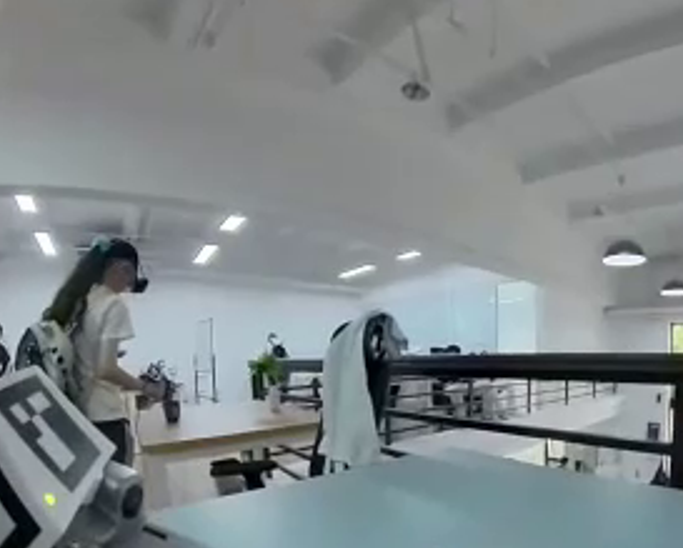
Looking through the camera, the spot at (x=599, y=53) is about 2.74 metres away.
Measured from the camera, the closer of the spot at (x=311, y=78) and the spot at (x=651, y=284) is the spot at (x=311, y=78).
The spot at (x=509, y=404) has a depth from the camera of 4.44 metres.
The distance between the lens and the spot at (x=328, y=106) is 3.78 metres.
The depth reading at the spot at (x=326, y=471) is 1.16 metres.
